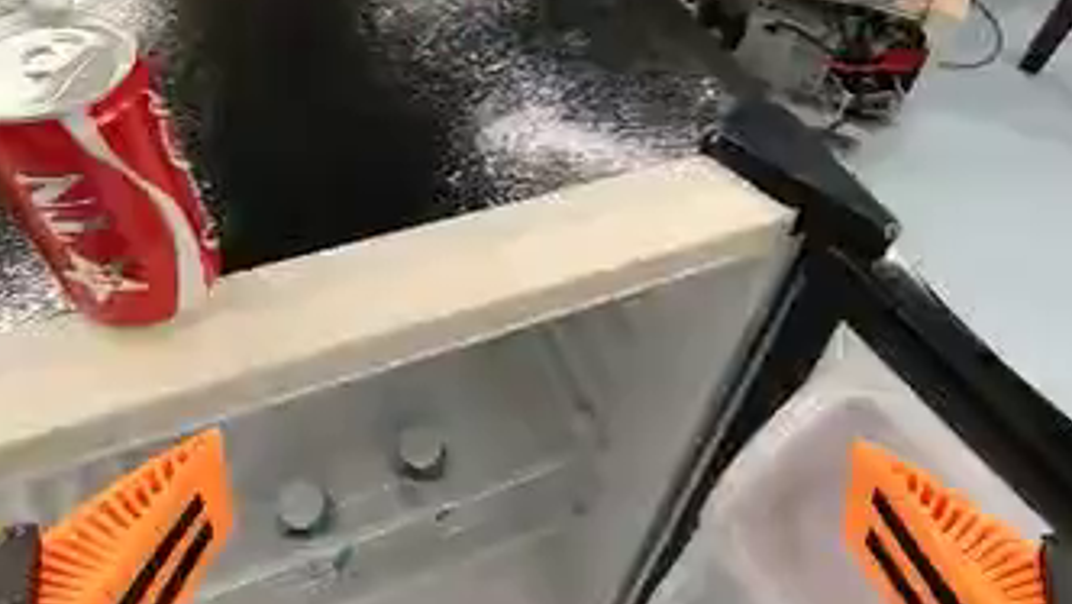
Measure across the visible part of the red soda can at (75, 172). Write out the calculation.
Real span ≈ 6.2 cm
Edge pixels: (14, 215), (165, 110)
Apparent span = √((165 - 14)² + (215 - 110)²) = 184 px
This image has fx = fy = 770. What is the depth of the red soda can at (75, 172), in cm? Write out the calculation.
Depth = focal length × real span / apparent span = 770 × 6.2 / 184 = 25.9 cm
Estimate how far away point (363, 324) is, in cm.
31.0
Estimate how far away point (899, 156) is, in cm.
163.5
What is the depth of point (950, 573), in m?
0.14
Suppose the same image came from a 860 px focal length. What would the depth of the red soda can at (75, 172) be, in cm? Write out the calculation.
Depth = focal length × real span / apparent span = 860 × 6.2 / 184 = 29.0 cm
